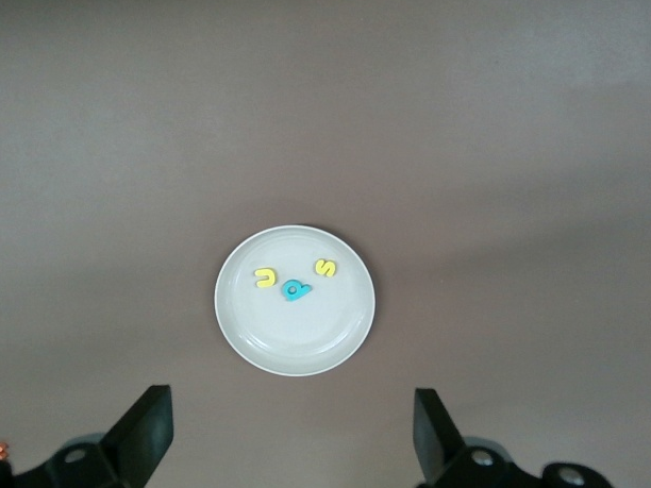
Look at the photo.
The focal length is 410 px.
**Question:** what is distance of the beige plate to the camera
I need it in metres. Leave out the unit. Write 'None' for anything that's not in the picture.
**Answer:** 0.536

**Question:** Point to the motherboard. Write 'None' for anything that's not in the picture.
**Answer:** None

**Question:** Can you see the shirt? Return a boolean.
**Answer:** False

**Question:** What's the depth of point <566, 130> in this frame? I need it in metres. Leave out the unit.
**Answer:** 0.481

